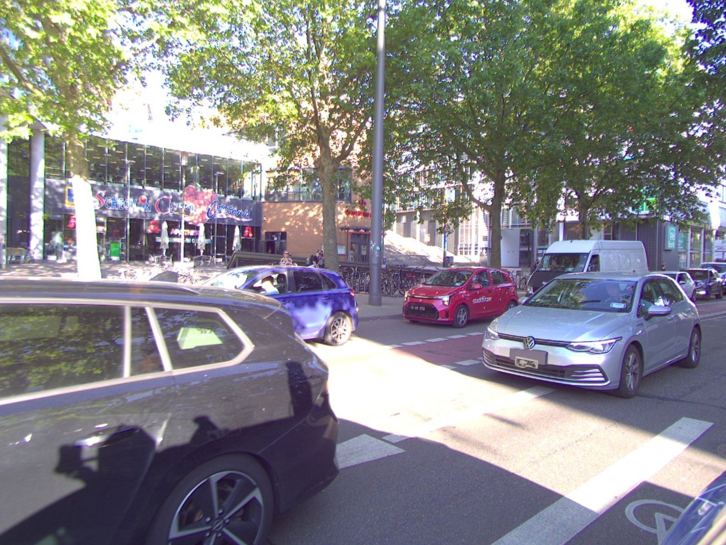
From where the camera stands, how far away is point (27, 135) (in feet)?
34.4

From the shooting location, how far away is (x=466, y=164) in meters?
27.7

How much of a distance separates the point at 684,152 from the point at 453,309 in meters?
22.5

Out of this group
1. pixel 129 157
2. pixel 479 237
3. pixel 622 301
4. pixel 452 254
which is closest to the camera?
pixel 622 301

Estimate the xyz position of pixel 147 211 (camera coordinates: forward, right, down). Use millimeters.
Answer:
(38727, -18200, -4939)

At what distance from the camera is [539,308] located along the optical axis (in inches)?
261

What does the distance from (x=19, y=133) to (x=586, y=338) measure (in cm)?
1207

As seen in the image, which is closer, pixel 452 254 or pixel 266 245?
pixel 266 245

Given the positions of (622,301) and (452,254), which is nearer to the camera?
(622,301)

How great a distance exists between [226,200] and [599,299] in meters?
40.0

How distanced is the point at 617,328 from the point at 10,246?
117ft

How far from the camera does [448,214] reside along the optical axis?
1290 inches

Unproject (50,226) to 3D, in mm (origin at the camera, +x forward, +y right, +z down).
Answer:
(33910, -23428, -3289)

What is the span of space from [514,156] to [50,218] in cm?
3268

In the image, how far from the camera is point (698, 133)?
28477 mm

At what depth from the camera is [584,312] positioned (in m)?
6.17

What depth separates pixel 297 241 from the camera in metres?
44.8

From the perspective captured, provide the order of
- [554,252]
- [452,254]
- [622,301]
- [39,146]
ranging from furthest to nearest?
[452,254]
[39,146]
[554,252]
[622,301]

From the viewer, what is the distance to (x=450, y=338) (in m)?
9.69

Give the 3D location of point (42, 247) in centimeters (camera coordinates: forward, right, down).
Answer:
(3350, -2375, -177)

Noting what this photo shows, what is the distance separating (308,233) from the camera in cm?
4478

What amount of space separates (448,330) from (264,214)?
123 ft

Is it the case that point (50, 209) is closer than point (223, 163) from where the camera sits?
Yes
